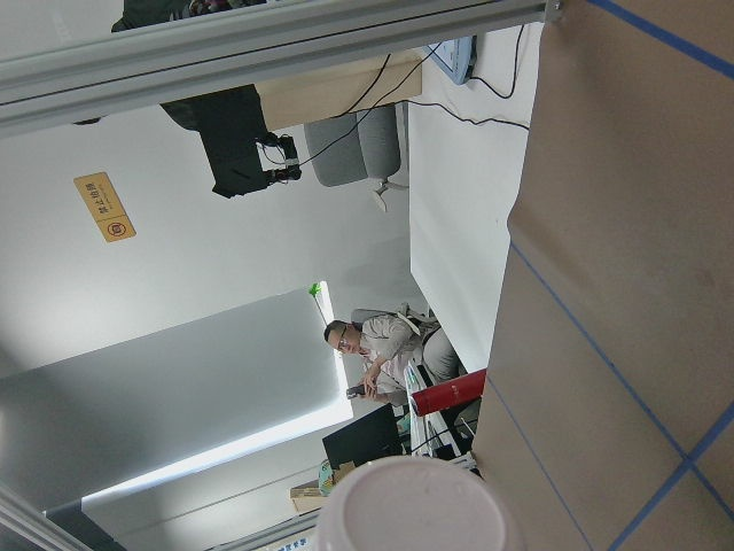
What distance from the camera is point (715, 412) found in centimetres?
54.1

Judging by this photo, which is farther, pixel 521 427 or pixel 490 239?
pixel 490 239

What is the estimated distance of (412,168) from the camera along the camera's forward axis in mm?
1543

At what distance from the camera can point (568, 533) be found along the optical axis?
98.8 cm

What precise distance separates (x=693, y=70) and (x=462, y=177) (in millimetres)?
785

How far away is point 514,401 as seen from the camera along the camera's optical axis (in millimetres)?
1051

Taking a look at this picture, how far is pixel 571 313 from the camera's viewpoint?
0.751 metres

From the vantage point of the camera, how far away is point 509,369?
3.359 ft

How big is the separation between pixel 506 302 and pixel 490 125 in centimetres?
35.1

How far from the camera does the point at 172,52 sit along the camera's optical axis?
0.478m

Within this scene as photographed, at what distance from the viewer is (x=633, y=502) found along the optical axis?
73.8 cm

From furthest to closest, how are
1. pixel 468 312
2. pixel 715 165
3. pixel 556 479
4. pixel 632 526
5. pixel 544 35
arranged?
pixel 468 312 > pixel 556 479 > pixel 632 526 > pixel 544 35 > pixel 715 165

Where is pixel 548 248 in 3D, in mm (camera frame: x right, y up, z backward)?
(258, 36, -759)

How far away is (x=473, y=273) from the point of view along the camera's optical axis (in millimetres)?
1344

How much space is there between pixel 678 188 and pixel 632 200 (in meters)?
0.065

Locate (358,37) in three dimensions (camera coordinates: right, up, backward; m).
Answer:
(-0.010, 0.231, -0.517)

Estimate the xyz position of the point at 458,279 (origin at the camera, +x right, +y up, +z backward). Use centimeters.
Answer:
(24.6, -1.6, -145.3)

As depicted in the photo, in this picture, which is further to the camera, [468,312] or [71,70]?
[468,312]

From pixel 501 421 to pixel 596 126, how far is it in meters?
0.744

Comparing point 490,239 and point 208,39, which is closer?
point 208,39

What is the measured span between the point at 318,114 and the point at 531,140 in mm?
680

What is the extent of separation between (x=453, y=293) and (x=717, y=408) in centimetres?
99.8

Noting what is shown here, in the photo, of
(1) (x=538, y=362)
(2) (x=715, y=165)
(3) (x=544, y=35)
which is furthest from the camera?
(1) (x=538, y=362)
